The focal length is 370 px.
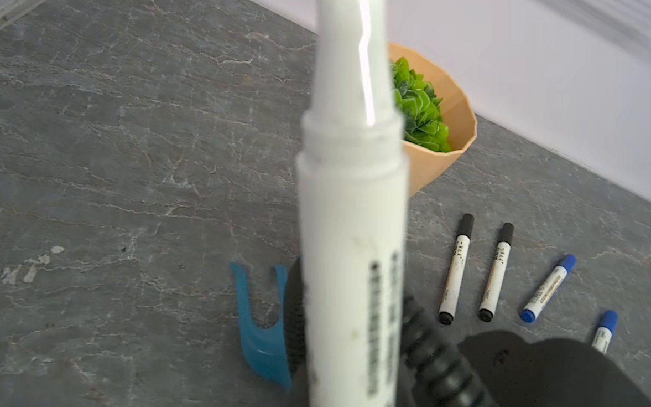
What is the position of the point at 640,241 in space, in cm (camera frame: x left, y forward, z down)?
(-49.4, 57.1, 5.4)

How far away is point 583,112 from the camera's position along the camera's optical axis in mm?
585

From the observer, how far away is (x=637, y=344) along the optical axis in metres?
0.449

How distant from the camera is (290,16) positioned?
0.554 m

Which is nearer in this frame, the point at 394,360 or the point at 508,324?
the point at 394,360

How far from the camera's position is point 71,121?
338 mm

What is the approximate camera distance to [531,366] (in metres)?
0.114

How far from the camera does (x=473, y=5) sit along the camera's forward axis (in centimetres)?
51.0

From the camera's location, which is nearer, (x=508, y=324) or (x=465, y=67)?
(x=508, y=324)

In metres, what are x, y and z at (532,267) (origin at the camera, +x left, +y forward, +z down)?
(-0.253, 0.453, 0.072)

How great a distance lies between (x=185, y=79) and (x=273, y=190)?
15.8 cm

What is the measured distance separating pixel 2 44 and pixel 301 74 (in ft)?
0.994

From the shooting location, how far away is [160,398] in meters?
0.262

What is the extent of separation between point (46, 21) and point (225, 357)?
0.366 metres

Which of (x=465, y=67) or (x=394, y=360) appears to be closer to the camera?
(x=394, y=360)

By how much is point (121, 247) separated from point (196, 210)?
6.3cm

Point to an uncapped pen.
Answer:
[350, 220]

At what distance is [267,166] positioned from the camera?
38.9cm
